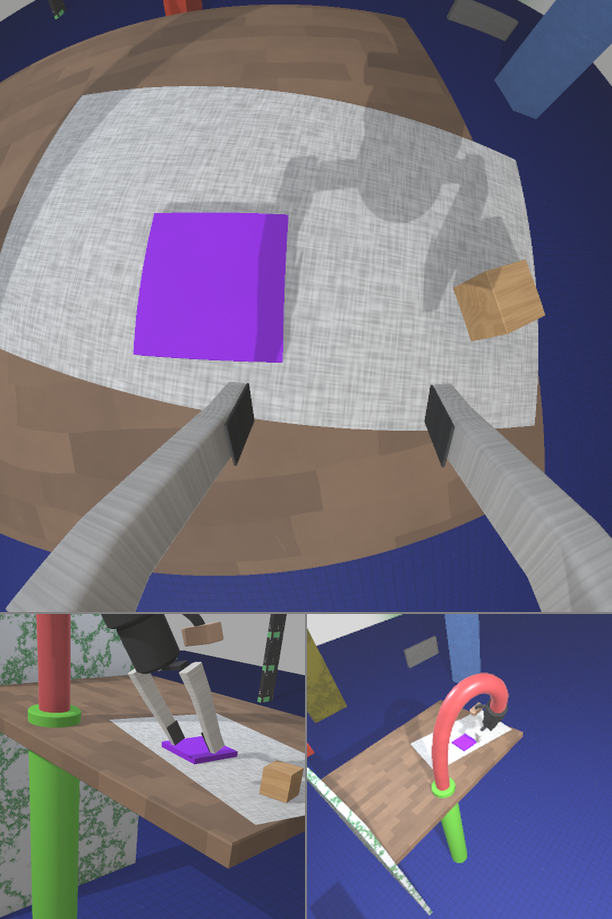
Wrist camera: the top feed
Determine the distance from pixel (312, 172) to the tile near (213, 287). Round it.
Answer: about 10 centimetres
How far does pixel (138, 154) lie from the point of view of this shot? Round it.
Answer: about 18 centimetres
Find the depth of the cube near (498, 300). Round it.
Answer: about 14 centimetres
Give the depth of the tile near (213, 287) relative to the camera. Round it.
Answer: about 16 centimetres
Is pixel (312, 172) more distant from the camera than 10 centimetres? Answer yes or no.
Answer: yes
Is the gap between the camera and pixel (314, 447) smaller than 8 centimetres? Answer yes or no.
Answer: no
